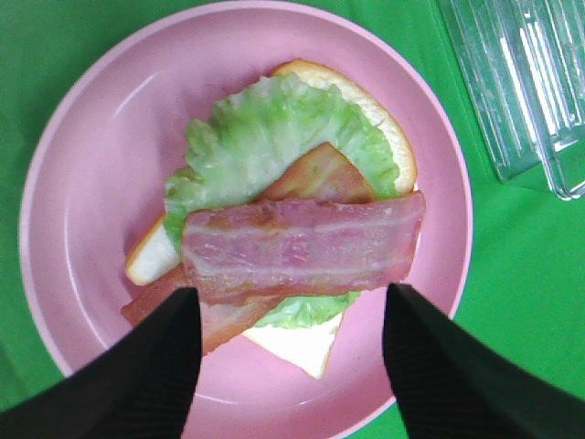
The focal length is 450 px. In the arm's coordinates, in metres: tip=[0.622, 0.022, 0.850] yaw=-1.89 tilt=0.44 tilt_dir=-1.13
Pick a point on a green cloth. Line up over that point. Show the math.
Green cloth: pixel (523, 304)
Where the gripper would land: (228, 260)
Error right in the image ≈ 0.201 m
Error up in the image ≈ -0.044 m
Image right, in the arm's axes = (cos(yaw), sin(yaw)) = (cos(-1.89), sin(-1.89)) = (-0.314, -0.949)
Image up, in the arm's axes = (-sin(yaw), cos(yaw)) = (0.949, -0.314)
Move = error right × image right + error up × image up = 0.201 × (-0.314, -0.949) + (-0.044) × (0.949, -0.314) = (-0.105, -0.177) m
Target = tip + move = (0.622, 0.022) + (-0.105, -0.177) = (0.517, -0.155) m
Distance to move = √((-0.105)² + (-0.177)²) = 0.206 m
Lined up already (within 0.02 m)? 0.206 ≥ 0.02, so no
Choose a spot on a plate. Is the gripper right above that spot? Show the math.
Plate: pixel (112, 141)
Where the gripper would land: (228, 260)
Error right in the image ≈ -0.046 m
Error up in the image ≈ 0.051 m
Image right, in the arm's axes = (cos(yaw), sin(yaw)) = (cos(-1.89), sin(-1.89)) = (-0.314, -0.949)
Image up, in the arm's axes = (-sin(yaw), cos(yaw)) = (0.949, -0.314)
Move = error right × image right + error up × image up = -0.046 × (-0.314, -0.949) + 0.051 × (0.949, -0.314) = (0.063, 0.028) m
Target = tip + move = (0.622, 0.022) + (0.063, 0.028) = (0.685, 0.050) m
Distance to move = √(0.063² + 0.028²) = 0.069 m
Lined up (within 0.02 m)? 0.069 ≥ 0.02, so no
